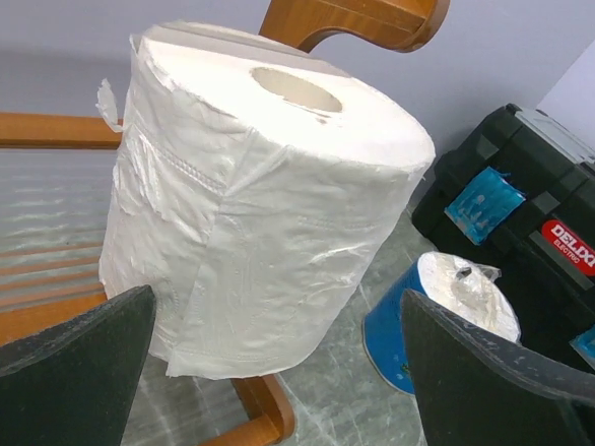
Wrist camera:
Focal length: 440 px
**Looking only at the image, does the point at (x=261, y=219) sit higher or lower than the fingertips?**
Higher

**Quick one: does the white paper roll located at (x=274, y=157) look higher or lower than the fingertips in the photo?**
Higher

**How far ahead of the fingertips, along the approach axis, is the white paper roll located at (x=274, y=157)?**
About 10 millimetres

